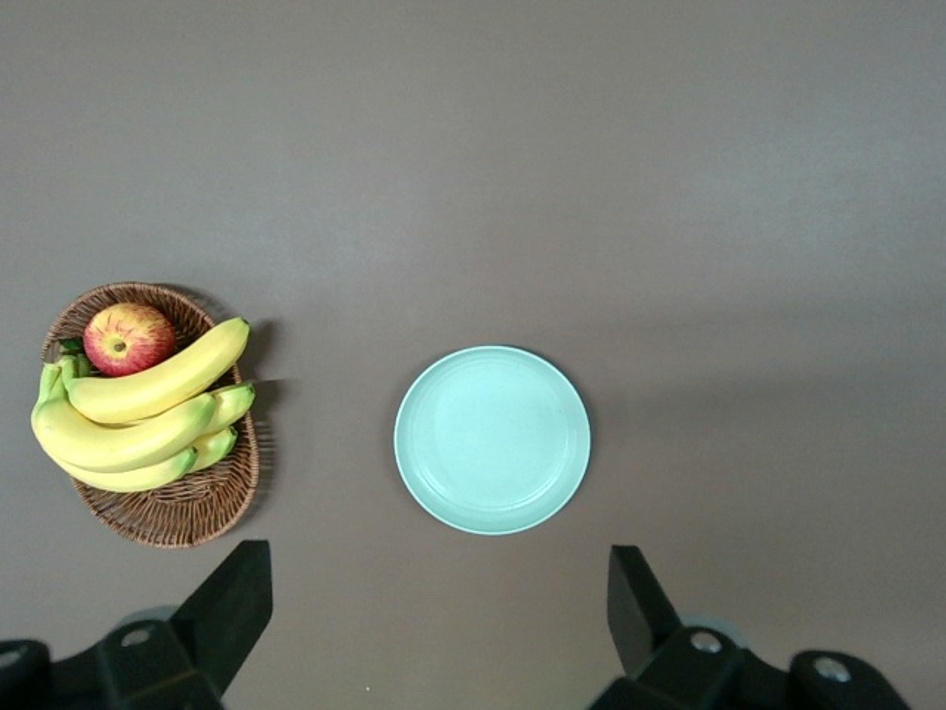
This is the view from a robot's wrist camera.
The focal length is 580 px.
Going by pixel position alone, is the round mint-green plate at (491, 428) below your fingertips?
no
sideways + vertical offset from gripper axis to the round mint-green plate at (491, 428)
right 0.9 inches; down 1.8 inches
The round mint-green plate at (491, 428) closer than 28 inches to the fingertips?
yes
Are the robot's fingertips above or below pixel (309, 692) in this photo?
above
